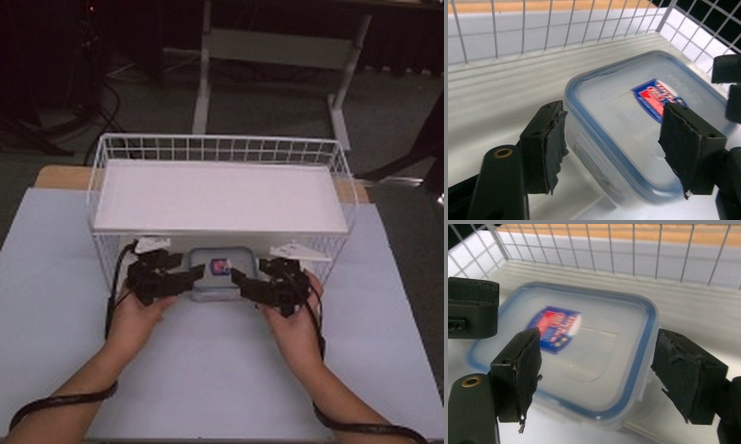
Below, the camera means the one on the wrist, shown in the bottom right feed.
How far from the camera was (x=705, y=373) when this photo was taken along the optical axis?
0.214 feet

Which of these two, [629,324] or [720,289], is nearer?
[629,324]

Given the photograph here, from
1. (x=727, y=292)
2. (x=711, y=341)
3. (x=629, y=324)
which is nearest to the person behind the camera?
(x=629, y=324)

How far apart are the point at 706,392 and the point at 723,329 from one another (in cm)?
13.2

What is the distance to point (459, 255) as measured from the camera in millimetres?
391

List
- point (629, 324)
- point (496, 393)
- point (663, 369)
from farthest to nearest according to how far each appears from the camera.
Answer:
point (629, 324), point (663, 369), point (496, 393)

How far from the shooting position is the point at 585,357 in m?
0.108

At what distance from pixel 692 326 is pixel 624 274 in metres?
0.101

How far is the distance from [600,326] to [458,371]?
0.605ft

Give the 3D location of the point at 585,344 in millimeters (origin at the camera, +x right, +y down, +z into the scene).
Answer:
(-5, 6, 114)

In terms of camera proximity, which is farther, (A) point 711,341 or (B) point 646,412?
(A) point 711,341

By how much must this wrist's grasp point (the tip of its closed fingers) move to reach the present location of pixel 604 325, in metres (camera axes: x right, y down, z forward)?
(0.006, -0.012, 0.008)

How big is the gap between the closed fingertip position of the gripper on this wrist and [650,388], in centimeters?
6.9

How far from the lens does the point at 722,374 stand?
6.6 centimetres

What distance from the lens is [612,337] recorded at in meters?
0.112

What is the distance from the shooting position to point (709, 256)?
0.821 ft

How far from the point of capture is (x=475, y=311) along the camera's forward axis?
0.384 ft

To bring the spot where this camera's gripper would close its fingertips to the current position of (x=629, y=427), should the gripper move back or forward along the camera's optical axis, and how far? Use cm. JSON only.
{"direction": "forward", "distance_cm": 3.7}

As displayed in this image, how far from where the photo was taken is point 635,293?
220 mm

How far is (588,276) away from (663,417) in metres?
0.179

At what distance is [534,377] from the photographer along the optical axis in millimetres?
78

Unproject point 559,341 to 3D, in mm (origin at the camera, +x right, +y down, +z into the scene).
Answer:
(-22, 5, 123)

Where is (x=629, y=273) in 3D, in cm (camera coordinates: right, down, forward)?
(4.2, -7.2, 24.2)

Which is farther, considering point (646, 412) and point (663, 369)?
point (646, 412)

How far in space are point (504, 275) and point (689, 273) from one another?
0.249 meters

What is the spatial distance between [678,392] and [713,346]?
0.112 meters

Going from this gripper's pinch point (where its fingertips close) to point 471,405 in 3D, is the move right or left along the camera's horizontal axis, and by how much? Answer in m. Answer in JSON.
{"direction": "left", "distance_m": 0.033}
